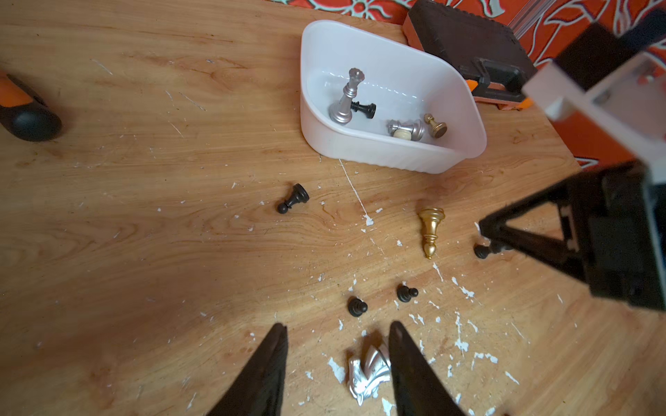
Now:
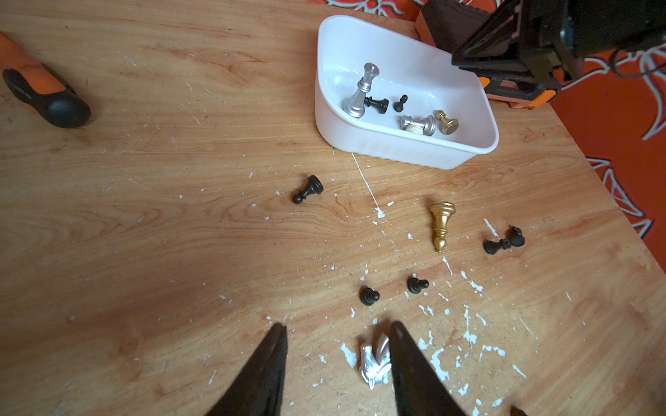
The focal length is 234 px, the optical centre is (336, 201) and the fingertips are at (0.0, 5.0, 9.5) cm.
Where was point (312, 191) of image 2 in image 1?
[297, 201]
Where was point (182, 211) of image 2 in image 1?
[161, 226]
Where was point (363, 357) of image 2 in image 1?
[351, 371]
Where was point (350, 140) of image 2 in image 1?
[336, 147]
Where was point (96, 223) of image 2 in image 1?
[67, 241]
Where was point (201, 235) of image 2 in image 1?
[180, 250]
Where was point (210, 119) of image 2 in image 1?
[191, 128]
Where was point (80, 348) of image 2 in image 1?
[47, 377]
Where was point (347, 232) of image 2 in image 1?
[334, 241]
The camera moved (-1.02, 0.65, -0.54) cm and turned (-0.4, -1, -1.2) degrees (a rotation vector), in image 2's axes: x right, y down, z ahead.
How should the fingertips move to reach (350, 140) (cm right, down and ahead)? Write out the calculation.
Match in image 1: (336, 147)
Lens distortion: small
Without the rotation = (336, 147) rotated by (0.4, 1, 1.2) degrees = (341, 145)
Shift in x = 341 - 350 = -9 px, too small to triangulate
Estimated depth ~ 26.4 cm
Right of the camera ~ 1.5 cm
Down from the camera ~ -6.4 cm
From the fingertips = (right, down, depth) - fingertips = (1.5, -6.4, 26.4) - (0.0, 5.0, 9.5) = (1.5, -11.4, 16.9) cm
Would the fingertips close on that exact spot? no
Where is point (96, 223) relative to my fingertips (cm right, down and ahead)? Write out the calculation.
Match in image 1: (67, 241)
Lens distortion: small
Without the rotation = (67, 241) rotated by (0.4, 1, 1.2) degrees = (76, 233)
Shift in x = 76 - 96 = -20 px
Pixels from centre = 76 - 336 = -260 px
Depth = (focal length * move right - pixels from centre * move ahead) / shift = (234 * (-1.02) - (-260) * (-0.54)) / (-20) = (-238.68 - 140.4) / (-20) = -379.08 / (-20) = 19.0 cm
Right of the camera = (x - centre x) * depth / focal length = (96 - 336) * 19.0 / 234 = -19.5 cm
Down from the camera = (y - centre y) * depth / focal length = (223 - 201) * 19.0 / 234 = 1.8 cm
From the fingertips = (right, down, depth) - fingertips = (-19.5, 1.8, 19.0) - (0.0, 5.0, 9.5) = (-19.5, -3.2, 9.5) cm
Would the fingertips close on that exact spot? no
